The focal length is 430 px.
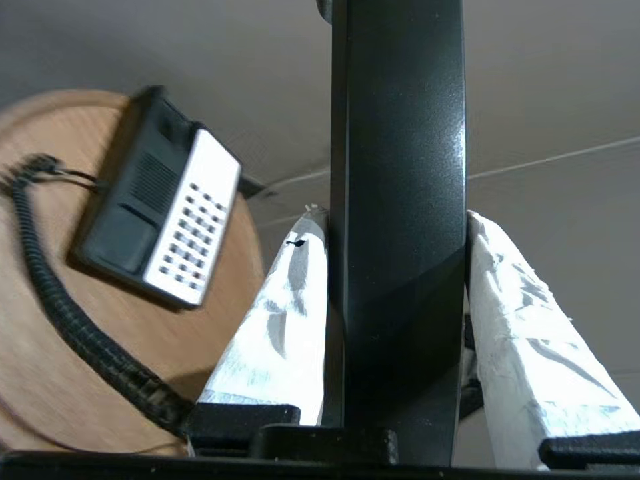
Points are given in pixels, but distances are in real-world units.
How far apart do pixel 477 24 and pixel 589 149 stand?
1.908ft

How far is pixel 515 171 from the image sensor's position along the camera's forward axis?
1022mm

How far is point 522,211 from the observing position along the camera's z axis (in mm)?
990

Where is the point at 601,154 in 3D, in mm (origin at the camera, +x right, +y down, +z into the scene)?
(639, -195, 932)

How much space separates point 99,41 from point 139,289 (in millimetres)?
308

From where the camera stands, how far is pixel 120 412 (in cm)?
44.1

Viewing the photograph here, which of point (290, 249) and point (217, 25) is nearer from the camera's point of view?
point (290, 249)

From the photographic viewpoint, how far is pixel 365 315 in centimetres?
9.5

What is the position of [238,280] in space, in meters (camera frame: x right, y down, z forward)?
(-0.115, 0.058, 0.639)

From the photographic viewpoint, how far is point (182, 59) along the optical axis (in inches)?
23.12

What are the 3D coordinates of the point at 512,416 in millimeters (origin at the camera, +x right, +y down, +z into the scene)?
(30, 27, 64)

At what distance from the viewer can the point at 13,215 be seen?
383 millimetres

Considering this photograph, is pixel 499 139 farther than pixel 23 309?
Yes

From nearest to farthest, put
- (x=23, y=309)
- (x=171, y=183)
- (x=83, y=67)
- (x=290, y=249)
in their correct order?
(x=290, y=249) < (x=23, y=309) < (x=171, y=183) < (x=83, y=67)

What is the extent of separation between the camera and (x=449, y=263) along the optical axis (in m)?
0.096

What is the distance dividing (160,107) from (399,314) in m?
0.455

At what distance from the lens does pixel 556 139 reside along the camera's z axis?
2.955ft

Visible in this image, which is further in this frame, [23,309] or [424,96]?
[23,309]

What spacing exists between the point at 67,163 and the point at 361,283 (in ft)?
1.407

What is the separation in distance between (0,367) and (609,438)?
1.392ft

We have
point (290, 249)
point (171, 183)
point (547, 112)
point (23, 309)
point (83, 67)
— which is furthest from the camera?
point (547, 112)

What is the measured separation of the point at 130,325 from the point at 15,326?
111mm

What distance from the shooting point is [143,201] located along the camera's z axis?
455mm
